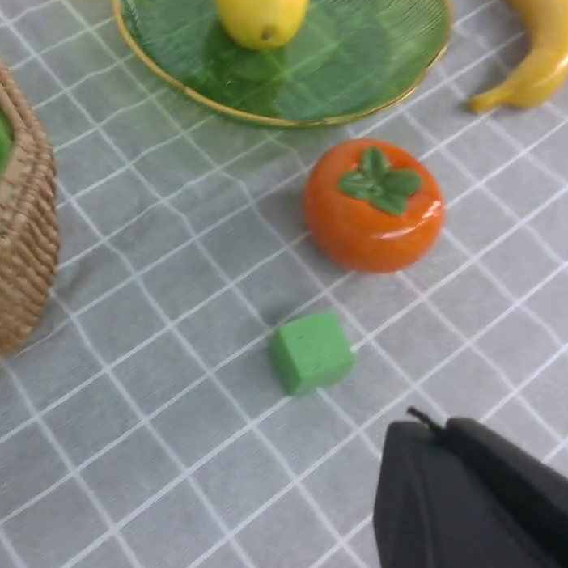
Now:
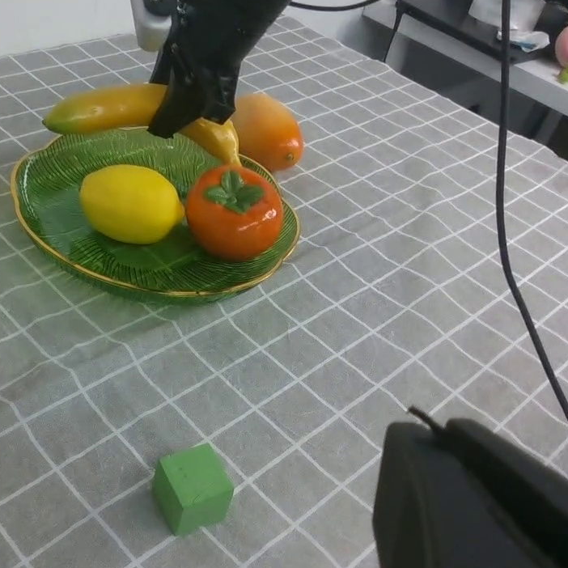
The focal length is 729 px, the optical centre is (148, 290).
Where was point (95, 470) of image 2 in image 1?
[210, 326]
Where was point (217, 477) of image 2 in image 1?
[338, 347]
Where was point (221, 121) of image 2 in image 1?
out of view
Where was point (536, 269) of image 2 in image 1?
out of view
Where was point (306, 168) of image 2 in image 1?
out of view
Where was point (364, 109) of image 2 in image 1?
out of view
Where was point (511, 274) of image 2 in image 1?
out of view
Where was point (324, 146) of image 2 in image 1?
out of view
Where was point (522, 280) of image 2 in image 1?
out of view
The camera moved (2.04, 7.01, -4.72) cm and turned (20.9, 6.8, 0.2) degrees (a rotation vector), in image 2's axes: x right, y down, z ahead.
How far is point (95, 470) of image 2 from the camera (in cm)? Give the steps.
Same point in image 1: (210, 326)
Lens distortion: small
Without the rotation = (210, 326) rotated by (-20.9, -6.8, -0.2) degrees = (125, 610)
Disparity in y = 610 - 470 = 140 px
Pixels from centre = 610 - 290 = 320 px
Depth = (focal length * move down - pixels from centre * move ahead) / disparity = (729 * 7.01 - 320 * (-4.72)) / 140 = (5110.29 - (-1510.4)) / 140 = 6620.69 / 140 = 47.3 cm
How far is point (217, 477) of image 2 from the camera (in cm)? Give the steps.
Same point in image 1: (338, 347)
Lens distortion: small
Without the rotation = (338, 347) rotated by (-20.9, -6.8, -0.2) degrees = (262, 630)
Disparity in y = 630 - 477 = 153 px
Pixels from centre = 630 - 290 = 340 px
Depth = (focal length * move down - pixels from centre * move ahead) / disparity = (729 * 7.01 - 340 * (-4.72)) / 153 = (5110.29 - (-1604.8)) / 153 = 6715.09 / 153 = 43.9 cm
